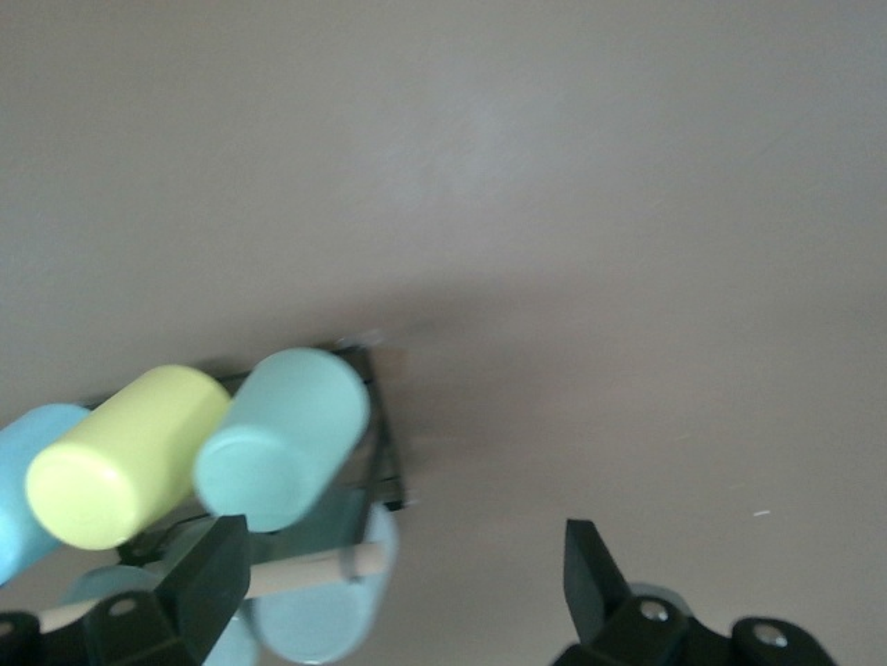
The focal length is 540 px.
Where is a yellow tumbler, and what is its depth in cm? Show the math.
Pixel: (115, 472)
Endpoints: (95, 409), (172, 507)
Span in pixels = sqrt((172 - 95)**2 + (507 - 409)**2) = 125 px
True span ~ 6.1 cm
Depth = focal length * true span / span in pixels = 540 * 6.1 / 125 = 26.4 cm
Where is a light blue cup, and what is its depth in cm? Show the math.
Pixel: (294, 423)
Endpoints: (231, 407), (334, 473)
Span in pixels = sqrt((334 - 231)**2 + (473 - 407)**2) = 122 px
True span ~ 6.0 cm
Depth = focal length * true span / span in pixels = 540 * 6.0 / 122 = 26.6 cm
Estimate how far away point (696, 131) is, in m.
0.378
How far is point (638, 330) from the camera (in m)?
0.405
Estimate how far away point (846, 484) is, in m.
0.438
